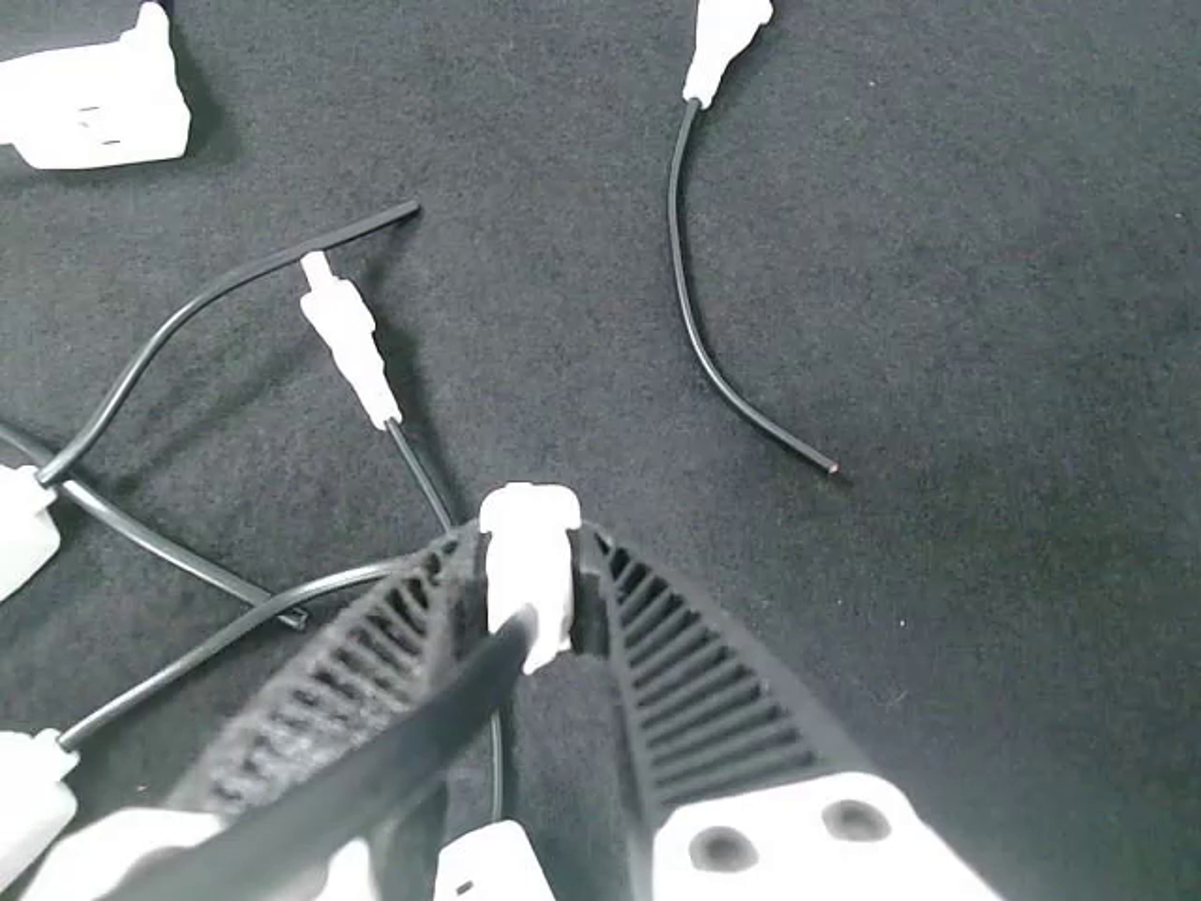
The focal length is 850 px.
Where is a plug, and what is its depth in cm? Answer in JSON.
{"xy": [528, 513], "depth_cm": 13.0}
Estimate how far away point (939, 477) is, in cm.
20.9
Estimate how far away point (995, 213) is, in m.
0.228
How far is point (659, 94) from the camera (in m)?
0.253
